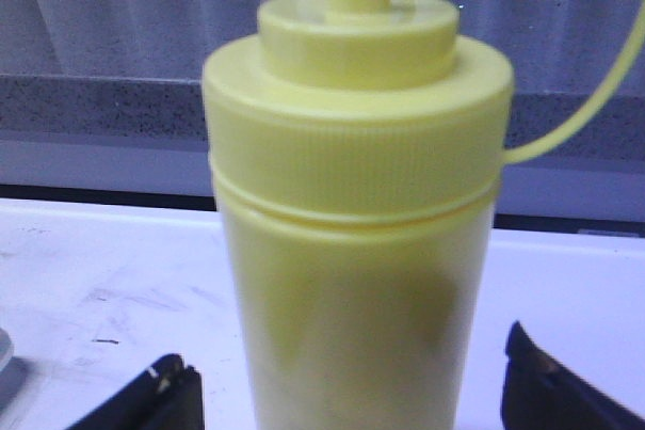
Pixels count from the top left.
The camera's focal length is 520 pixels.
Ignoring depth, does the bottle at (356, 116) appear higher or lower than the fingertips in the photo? higher
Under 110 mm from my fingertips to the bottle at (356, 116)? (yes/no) yes
